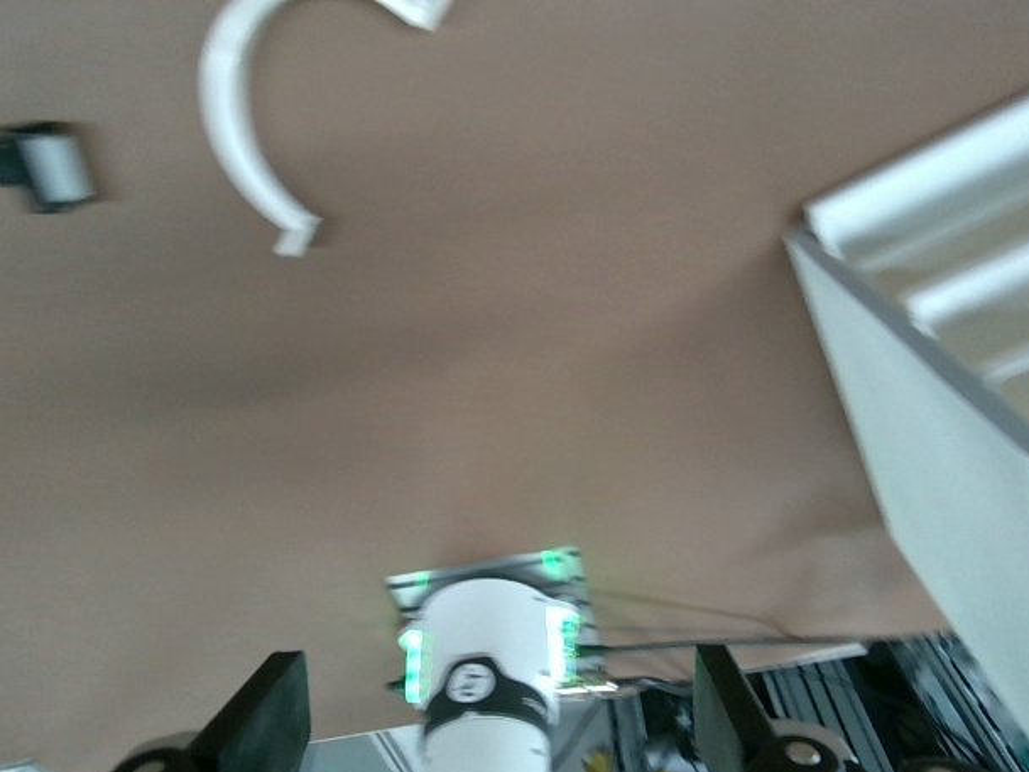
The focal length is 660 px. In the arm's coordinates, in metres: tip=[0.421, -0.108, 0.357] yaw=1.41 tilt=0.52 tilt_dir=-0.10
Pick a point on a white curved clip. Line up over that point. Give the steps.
White curved clip: at (234, 32)
Going straight down, the gripper lands at: (509, 209)
Error right in the picture ≈ -0.156 m
Error up in the picture ≈ 0.113 m
Picture right, in the arm's axes = (cos(yaw), sin(yaw)) = (cos(1.41), sin(1.41)) = (0.160, 0.987)
Picture up, in the arm's axes = (-sin(yaw), cos(yaw)) = (-0.987, 0.160)
Move = error right × picture right + error up × picture up = -0.156 × (0.160, 0.987) + 0.113 × (-0.987, 0.160) = (-0.136, -0.136) m
Goal = tip + move = (0.421, -0.108) + (-0.136, -0.136) = (0.285, -0.244) m
Length of the move = √((-0.136)² + (-0.136)²) = 0.192 m
Lined up to begin with (within 0.02 m)? 0.192 ≥ 0.02, so no
